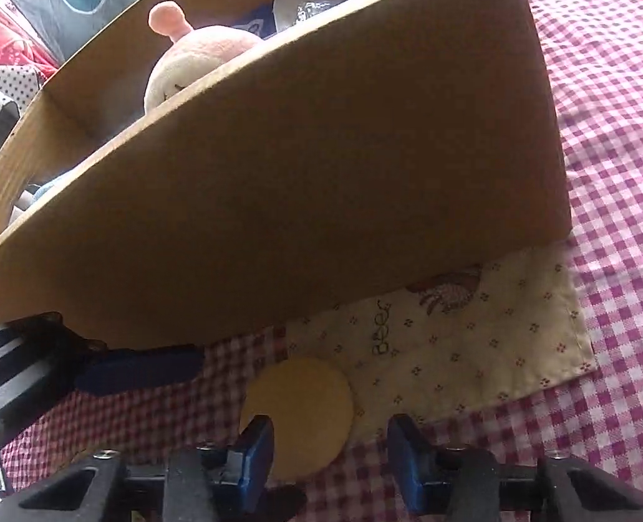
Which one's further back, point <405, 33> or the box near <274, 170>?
the box near <274, 170>
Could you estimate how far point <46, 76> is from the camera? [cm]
about 172.1 cm
